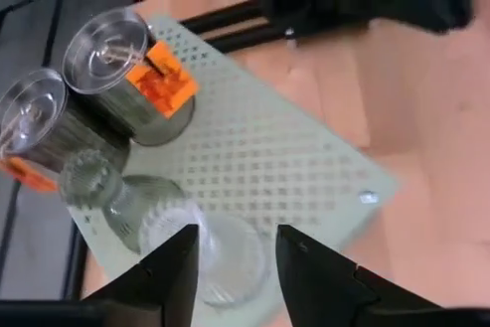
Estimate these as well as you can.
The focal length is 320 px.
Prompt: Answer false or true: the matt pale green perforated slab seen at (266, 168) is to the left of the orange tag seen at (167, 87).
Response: false

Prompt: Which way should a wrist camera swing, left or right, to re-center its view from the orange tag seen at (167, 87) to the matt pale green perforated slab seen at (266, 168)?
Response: right

